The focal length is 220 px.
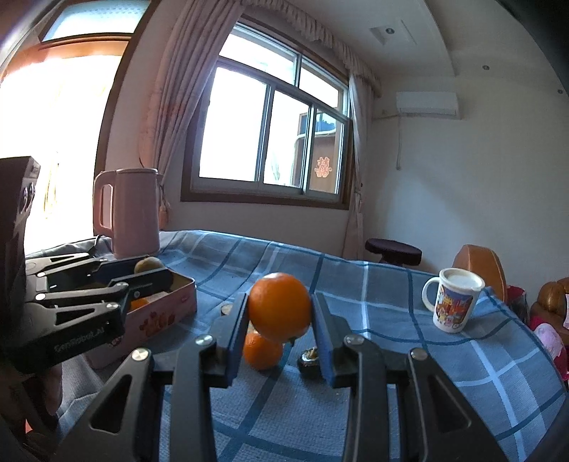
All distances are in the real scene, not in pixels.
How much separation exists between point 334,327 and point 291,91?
2013 mm

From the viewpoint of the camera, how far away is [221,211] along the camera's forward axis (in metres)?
1.416

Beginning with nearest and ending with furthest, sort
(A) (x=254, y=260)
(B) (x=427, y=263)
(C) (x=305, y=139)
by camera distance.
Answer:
(A) (x=254, y=260) → (C) (x=305, y=139) → (B) (x=427, y=263)

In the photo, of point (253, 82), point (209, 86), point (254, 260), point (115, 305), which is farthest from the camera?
point (253, 82)

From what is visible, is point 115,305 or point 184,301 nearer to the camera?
point 115,305

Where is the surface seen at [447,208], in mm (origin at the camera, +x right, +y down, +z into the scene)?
(1833, -377, 1809)

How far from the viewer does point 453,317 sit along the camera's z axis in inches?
10.54

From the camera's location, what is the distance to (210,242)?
54.0 centimetres

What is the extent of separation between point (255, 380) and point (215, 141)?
1.482 metres

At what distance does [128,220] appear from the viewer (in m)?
0.437

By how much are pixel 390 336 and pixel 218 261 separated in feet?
1.270

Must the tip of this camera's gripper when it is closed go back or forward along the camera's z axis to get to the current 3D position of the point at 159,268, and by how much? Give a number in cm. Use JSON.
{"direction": "forward", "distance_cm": 2.3}

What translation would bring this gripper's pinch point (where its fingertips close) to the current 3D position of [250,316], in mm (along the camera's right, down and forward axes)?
(-16, 3, -16)

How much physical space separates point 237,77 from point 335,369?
5.906ft

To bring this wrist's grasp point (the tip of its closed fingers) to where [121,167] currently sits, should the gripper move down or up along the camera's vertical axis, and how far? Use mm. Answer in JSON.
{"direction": "up", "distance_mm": 451}

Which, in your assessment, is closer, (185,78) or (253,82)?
(185,78)

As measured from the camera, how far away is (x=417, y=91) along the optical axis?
164.6 cm

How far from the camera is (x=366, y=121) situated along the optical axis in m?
2.140

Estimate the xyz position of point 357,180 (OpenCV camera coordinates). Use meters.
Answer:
(0.928, -0.724, 2.329)

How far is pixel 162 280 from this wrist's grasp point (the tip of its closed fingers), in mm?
92

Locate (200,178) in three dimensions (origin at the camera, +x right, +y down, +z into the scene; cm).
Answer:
(-49.9, -41.6, 129.5)

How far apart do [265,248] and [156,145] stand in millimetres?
906

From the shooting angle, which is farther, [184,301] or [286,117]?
[286,117]

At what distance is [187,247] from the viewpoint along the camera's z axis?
53.3cm

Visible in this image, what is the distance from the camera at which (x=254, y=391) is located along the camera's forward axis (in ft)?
0.589

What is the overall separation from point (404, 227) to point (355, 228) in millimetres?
611

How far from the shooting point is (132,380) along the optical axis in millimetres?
50
